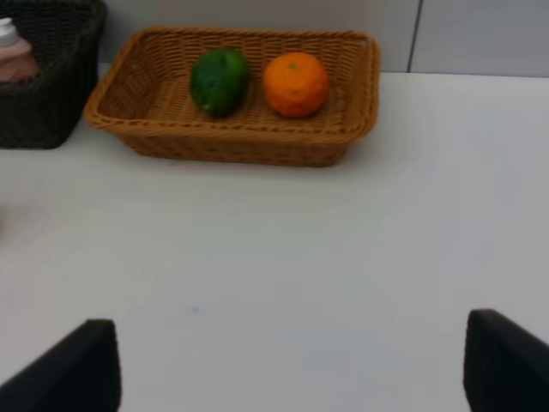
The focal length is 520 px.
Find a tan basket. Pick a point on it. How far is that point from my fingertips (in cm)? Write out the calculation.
Where the fingertips would meet: pixel (293, 342), depth ≈ 12.0 cm
Tan basket: pixel (241, 142), depth ≈ 52.0 cm
Forward = object depth - fingertip depth = 52.0 - 12.0 = 40.0 cm
Right of the fingertips ≈ -3.7 cm
Down from the fingertips ≈ -9.9 cm
Distance = sqrt(forward^2 + right^2 + down^2) = sqrt(40.0^2 + (-3.7)^2 + (-9.9)^2) = 41.4 cm
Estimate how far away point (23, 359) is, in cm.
42.0
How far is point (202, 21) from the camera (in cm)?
66.4
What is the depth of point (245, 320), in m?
0.432
